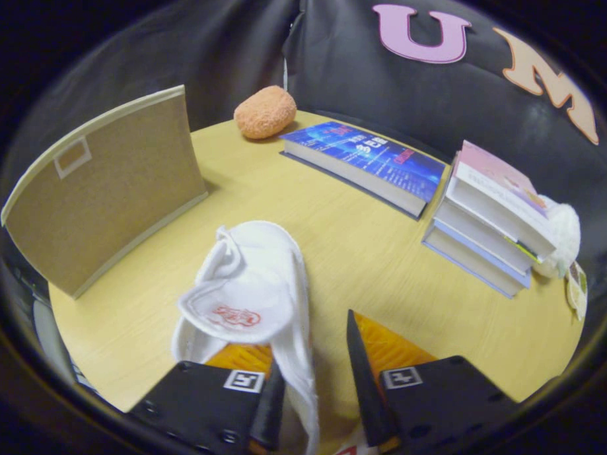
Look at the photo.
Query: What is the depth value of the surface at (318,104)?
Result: Approximately 62.8 cm
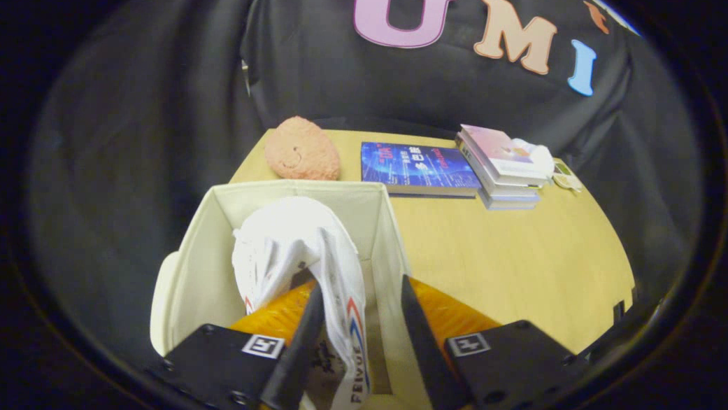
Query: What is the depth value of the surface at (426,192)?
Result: Approximately 46.0 cm
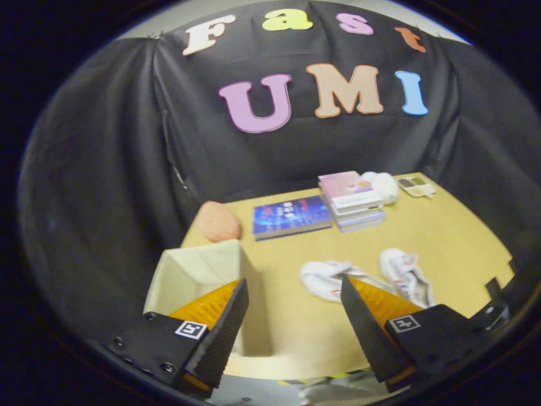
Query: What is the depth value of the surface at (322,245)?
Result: Approximately 52.5 cm
